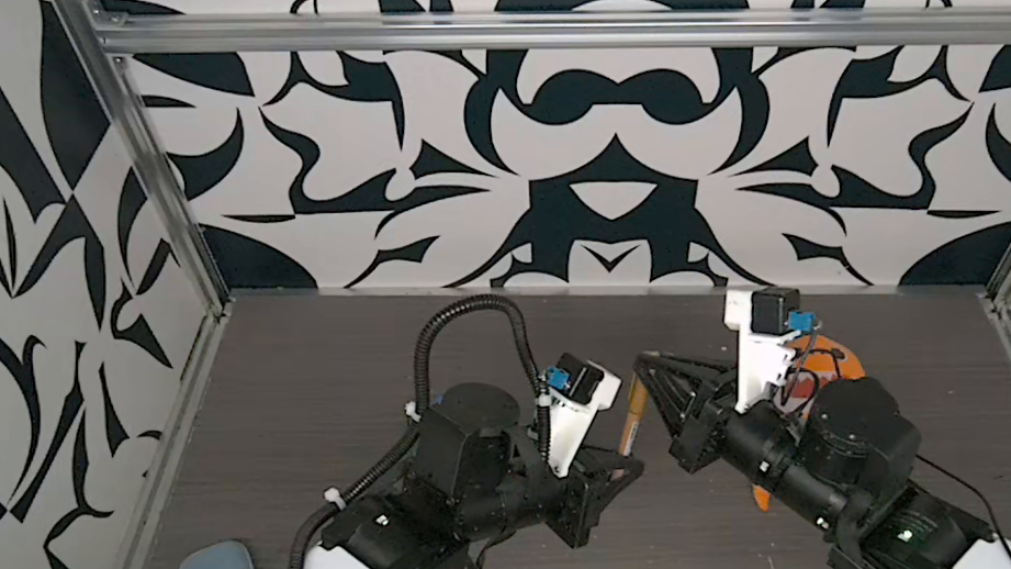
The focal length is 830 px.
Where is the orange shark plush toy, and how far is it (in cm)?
(822, 359), 104.3 cm
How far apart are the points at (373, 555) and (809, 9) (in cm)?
79.6
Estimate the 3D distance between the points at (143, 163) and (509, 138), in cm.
48.1
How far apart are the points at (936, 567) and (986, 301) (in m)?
0.869
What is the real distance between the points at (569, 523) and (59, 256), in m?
0.668
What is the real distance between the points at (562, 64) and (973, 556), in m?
0.753
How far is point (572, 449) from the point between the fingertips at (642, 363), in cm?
10.2
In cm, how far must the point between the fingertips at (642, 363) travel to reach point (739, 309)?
11.5
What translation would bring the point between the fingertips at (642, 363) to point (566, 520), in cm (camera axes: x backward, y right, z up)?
3.3, -6.4, -12.7
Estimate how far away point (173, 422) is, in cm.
115.7
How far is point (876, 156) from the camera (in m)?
1.139
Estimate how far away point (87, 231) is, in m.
0.987
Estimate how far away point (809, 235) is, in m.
1.241
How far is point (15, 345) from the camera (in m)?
0.850
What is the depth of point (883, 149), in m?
1.113
